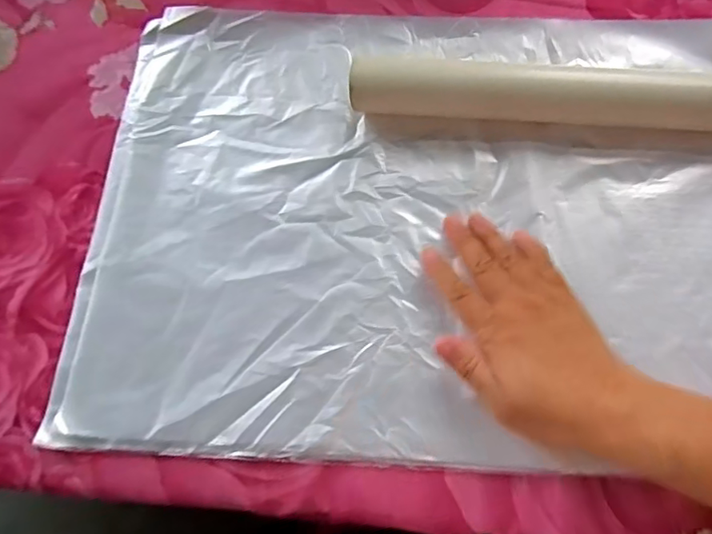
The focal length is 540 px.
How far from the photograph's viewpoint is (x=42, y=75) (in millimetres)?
447

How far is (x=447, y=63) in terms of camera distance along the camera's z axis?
35.4 centimetres

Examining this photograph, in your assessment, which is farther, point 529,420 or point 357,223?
point 357,223

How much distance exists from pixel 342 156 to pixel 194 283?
5.07 inches

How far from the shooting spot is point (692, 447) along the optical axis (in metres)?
0.252

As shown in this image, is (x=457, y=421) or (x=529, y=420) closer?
(x=529, y=420)

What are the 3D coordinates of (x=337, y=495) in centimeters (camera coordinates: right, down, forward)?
(-0.7, 13.4, 35.5)

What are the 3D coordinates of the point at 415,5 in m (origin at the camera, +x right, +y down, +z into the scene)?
(0.046, -0.205, 0.396)

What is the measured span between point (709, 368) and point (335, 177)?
0.272 metres

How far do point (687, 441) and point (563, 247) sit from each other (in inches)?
5.26

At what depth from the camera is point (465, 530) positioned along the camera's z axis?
1.108 ft

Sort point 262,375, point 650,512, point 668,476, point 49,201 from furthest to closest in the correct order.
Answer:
1. point 49,201
2. point 262,375
3. point 650,512
4. point 668,476

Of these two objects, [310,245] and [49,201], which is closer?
[310,245]

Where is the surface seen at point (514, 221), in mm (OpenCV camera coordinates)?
(108, -31, 350)

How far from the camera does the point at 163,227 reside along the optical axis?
0.403 m

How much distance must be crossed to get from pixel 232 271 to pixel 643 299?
27.0 cm

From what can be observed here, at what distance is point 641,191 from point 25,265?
42.6cm

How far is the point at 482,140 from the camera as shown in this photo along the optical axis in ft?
1.199

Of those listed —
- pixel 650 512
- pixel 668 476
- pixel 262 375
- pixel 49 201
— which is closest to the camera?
pixel 668 476

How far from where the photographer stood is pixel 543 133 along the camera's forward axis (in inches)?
13.93

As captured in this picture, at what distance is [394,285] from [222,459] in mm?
146

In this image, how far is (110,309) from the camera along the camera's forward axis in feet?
1.311

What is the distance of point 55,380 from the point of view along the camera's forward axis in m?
0.402
